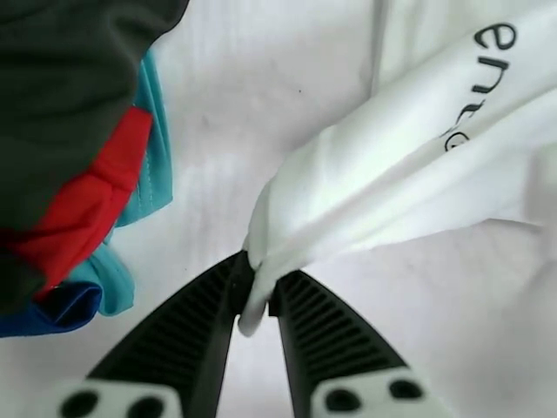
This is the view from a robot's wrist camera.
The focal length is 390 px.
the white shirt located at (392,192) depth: 6.2 in
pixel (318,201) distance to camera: 5.8 in
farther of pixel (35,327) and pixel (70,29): Pixel (35,327)
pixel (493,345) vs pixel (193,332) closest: Pixel (193,332)
